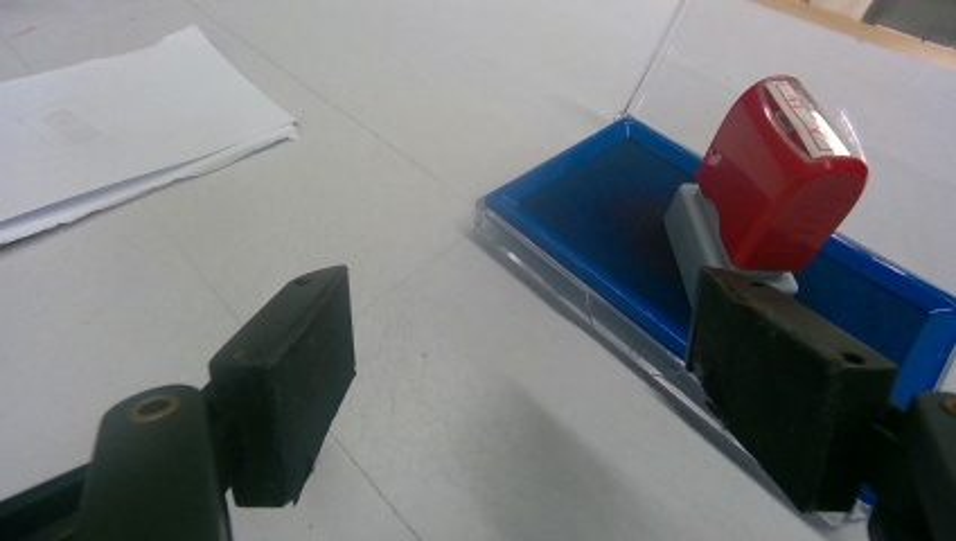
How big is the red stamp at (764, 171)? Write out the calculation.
Physical span ≈ 4.0 cm
Opposite edges: (716, 135), (837, 226)
Span in pixels = √((837 - 716)² + (226 - 135)²) = 151 px
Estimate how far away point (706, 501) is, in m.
0.125
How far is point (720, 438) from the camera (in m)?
0.136
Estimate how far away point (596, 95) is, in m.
0.248
